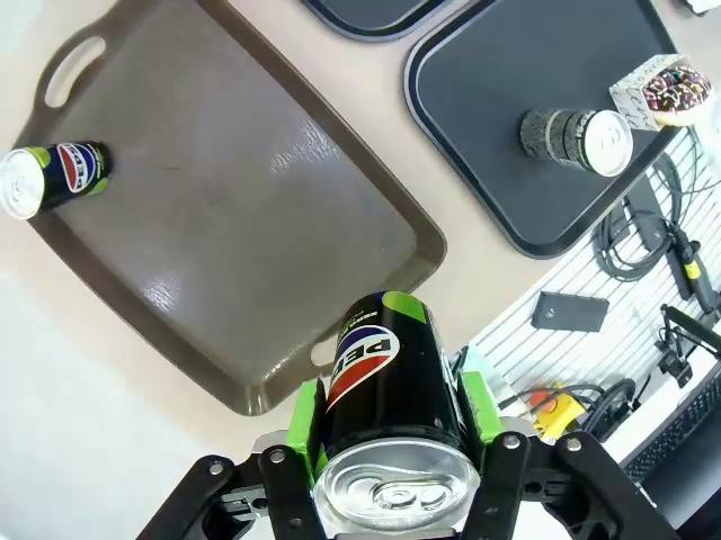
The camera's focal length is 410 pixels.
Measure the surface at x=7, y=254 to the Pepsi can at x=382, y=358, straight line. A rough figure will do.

~464 millimeters

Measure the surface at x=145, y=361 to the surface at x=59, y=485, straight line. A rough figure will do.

~375 millimeters

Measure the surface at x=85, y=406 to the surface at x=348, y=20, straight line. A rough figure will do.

~537 millimeters

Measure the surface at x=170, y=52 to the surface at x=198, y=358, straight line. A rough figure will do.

~306 millimeters

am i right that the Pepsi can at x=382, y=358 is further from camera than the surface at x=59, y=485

no

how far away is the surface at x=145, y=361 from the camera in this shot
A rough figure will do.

Maybe 409 millimeters.

